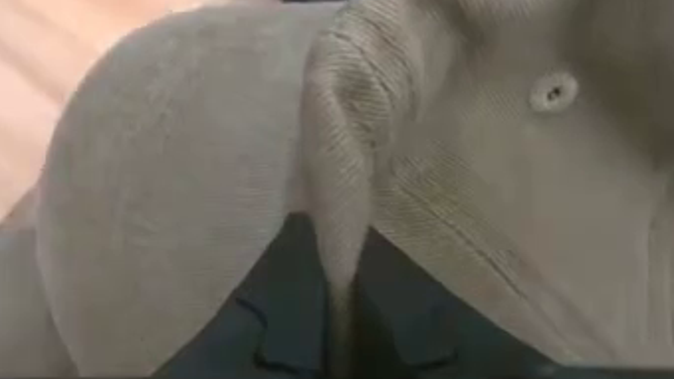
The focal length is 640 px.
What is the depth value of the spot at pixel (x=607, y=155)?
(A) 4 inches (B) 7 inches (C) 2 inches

B

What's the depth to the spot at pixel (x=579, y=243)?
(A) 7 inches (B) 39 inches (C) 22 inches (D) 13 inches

A

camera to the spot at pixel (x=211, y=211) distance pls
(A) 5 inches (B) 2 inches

A

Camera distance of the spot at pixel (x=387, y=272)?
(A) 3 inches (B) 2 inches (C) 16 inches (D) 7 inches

A

